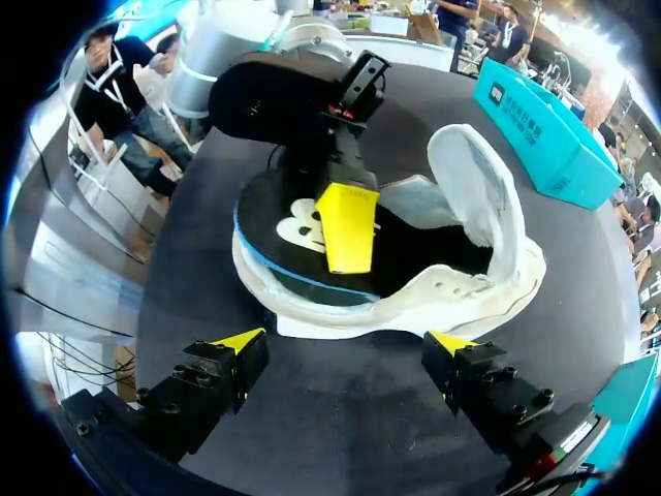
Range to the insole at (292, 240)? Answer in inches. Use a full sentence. In this image, the depth of the insole at (292, 240) is roughly 3.8 inches.
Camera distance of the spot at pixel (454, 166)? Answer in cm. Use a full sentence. The spot at pixel (454, 166) has a depth from the camera of 9.7 centimetres.
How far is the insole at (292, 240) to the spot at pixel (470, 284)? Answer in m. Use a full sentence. A straight line from the insole at (292, 240) to the spot at pixel (470, 284) would be 0.096 metres long.
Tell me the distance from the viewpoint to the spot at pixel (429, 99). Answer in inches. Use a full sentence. Relative to the camera, the spot at pixel (429, 99) sits at a depth of 14.9 inches.
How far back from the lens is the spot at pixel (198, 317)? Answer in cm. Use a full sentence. The camera sees the spot at pixel (198, 317) at a depth of 19.7 centimetres.
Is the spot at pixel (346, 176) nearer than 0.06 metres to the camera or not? No.
